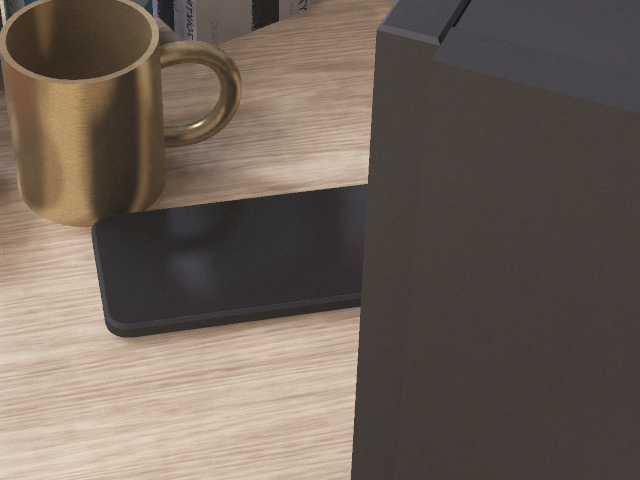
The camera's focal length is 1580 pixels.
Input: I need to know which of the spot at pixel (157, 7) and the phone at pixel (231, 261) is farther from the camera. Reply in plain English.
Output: The spot at pixel (157, 7) is deeper.
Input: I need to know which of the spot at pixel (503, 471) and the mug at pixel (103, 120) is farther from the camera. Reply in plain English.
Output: The mug at pixel (103, 120) is deeper.
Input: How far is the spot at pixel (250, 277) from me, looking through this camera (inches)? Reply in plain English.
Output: About 26.8 inches from the camera.
